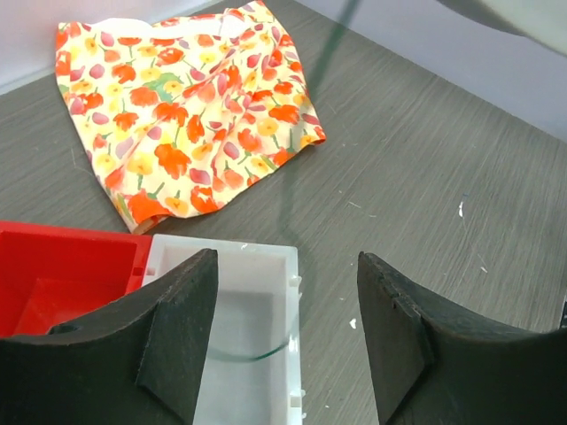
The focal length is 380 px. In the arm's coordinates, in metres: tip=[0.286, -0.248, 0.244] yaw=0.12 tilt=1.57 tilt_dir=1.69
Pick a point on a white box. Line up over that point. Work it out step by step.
White box: pixel (254, 251)
Where the gripper would land: (250, 405)
Gap right in the image ≈ -0.009 m
Gap up in the image ≈ 0.101 m
Image right, in the arm's axes = (cos(yaw), sin(yaw)) = (cos(0.12), sin(0.12)) = (0.993, 0.120)
Image up, in the arm's axes = (-sin(yaw), cos(yaw)) = (-0.120, 0.993)
Move = gap right × image right + gap up × image up = -0.009 × (0.993, 0.120) + 0.101 × (-0.120, 0.993) = (-0.021, 0.099) m
New position = tip + move = (0.286, -0.248) + (-0.021, 0.099) = (0.265, -0.149) m
Length of the move = √((-0.021)² + 0.099²) = 0.101 m
Lined up before moving (within 0.02 m)? 0.101 ≥ 0.02, so no
